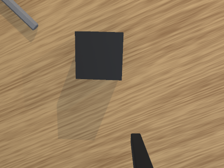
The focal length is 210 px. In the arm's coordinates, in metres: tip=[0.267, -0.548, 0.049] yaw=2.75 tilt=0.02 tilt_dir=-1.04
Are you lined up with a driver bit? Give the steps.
Driver bit: pixel (21, 13)
Spot straight below the gripper: (88, 83)
Offset right in the image ≈ -0.072 m
Offset up in the image ≈ 0.083 m
Image right, in the arm's axes = (cos(yaw), sin(yaw)) = (cos(2.75), sin(2.75)) = (-0.924, 0.382)
Image up, in the arm's axes = (-sin(yaw), cos(yaw)) = (-0.382, -0.924)
Move = offset right * image right + offset up * image up = -0.072 * (-0.924, 0.382) + 0.083 * (-0.382, -0.924) = (0.035, -0.104) m
Goal = tip + move = (0.267, -0.548) + (0.035, -0.104) = (0.302, -0.652) m
Length of the move = sqrt(0.035^2 + (-0.104)^2) = 0.110 m
Lined up (within 0.02 m)? 0.110 >= 0.02, so no
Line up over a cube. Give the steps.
Cube: pixel (99, 55)
Spot straight below the gripper: (88, 83)
Offset right in the image ≈ 0.018 m
Offset up in the image ≈ 0.040 m
Image right, in the arm's axes = (cos(yaw), sin(yaw)) = (cos(2.75), sin(2.75)) = (-0.924, 0.382)
Image up, in the arm's axes = (-sin(yaw), cos(yaw)) = (-0.382, -0.924)
Move = offset right * image right + offset up * image up = 0.018 * (-0.924, 0.382) + 0.040 * (-0.382, -0.924) = (-0.032, -0.030) m
Goal = tip + move = (0.267, -0.548) + (-0.032, -0.030) = (0.235, -0.578) m
Length of the move = sqrt((-0.032)^2 + (-0.030)^2) = 0.044 m
Lined up to begin with (within 0.02 m)? 0.044 >= 0.02, so no
